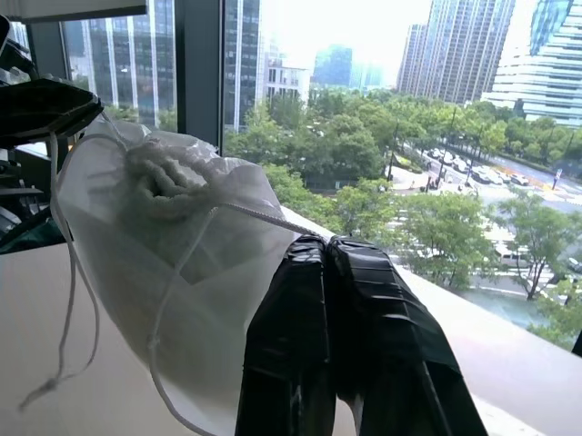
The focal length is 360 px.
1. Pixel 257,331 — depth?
2.4 in
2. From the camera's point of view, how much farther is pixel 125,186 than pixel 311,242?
2.5 in
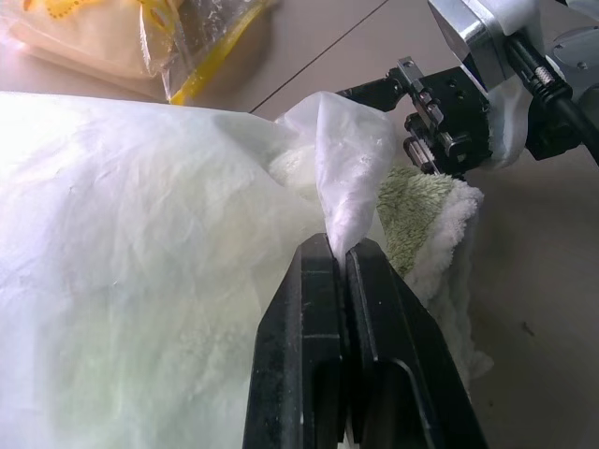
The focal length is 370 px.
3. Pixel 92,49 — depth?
10.7 in
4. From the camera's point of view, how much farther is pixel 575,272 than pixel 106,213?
5.4 in
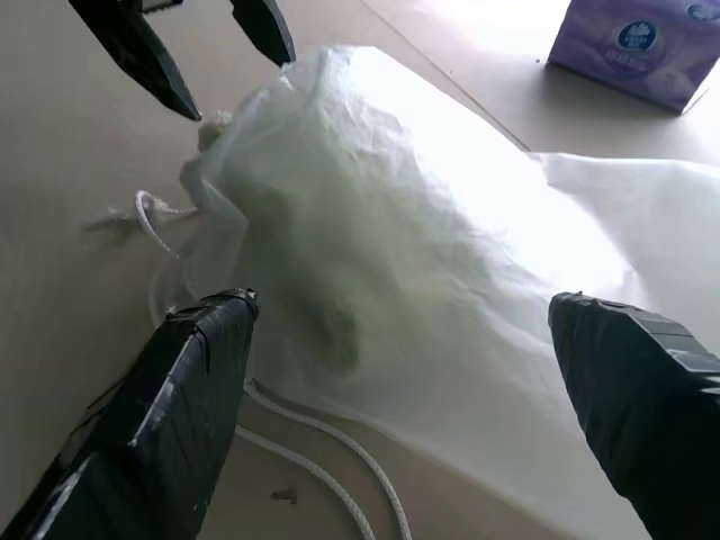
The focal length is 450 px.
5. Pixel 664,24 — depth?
13.6 in
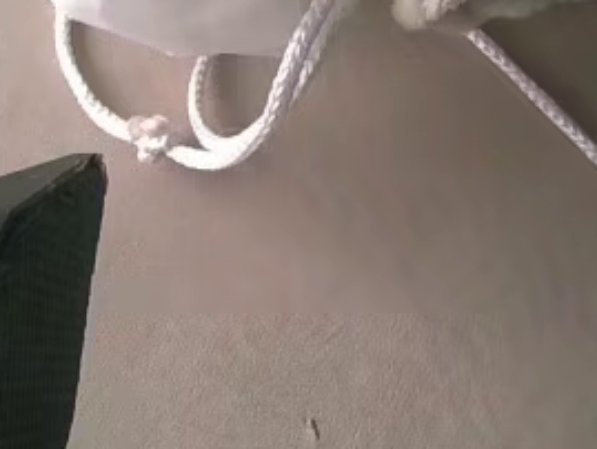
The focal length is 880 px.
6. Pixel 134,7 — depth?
4.8 in
